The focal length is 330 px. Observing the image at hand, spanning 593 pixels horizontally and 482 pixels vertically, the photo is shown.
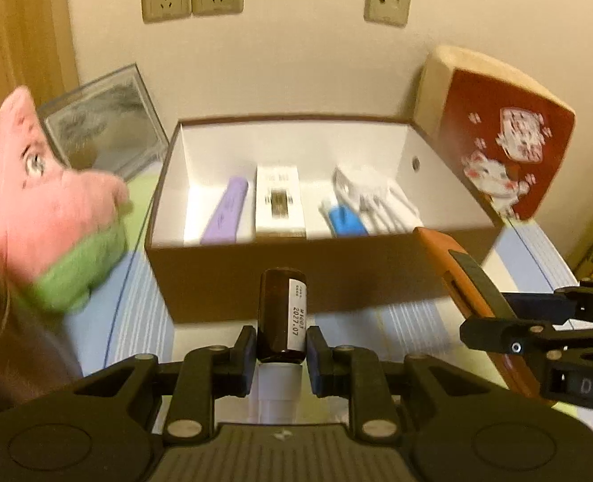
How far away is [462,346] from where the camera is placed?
321 mm

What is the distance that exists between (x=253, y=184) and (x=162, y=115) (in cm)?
24.8

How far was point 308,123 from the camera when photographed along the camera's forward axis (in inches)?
17.30

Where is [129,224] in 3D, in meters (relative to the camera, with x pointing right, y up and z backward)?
(-0.232, 0.025, -0.420)

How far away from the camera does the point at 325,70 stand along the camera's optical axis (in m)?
0.550

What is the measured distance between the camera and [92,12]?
14.88 inches

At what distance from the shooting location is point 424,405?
0.072 m

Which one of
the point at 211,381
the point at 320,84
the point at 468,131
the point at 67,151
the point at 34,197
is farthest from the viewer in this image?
the point at 320,84

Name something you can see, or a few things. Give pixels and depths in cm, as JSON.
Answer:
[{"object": "white carton", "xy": [279, 201], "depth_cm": 41.6}, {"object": "brown box", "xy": [247, 277], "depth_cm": 27.4}, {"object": "purple bar", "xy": [225, 212], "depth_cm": 42.2}, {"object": "little brown bottle", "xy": [282, 315], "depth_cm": 14.4}, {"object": "checked tablecloth", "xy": [528, 255], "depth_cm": 43.3}, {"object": "red cat cushion", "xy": [510, 143], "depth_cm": 40.9}]

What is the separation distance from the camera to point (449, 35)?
0.510 m

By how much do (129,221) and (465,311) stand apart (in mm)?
422

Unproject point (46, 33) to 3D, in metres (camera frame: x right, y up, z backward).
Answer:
(-0.364, 0.316, -0.311)

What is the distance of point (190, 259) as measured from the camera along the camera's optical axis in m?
0.248

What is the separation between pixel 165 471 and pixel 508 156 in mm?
542

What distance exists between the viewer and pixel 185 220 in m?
0.432

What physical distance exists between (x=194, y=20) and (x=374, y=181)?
0.394m

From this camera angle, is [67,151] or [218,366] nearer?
[218,366]

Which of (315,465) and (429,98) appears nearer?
(315,465)
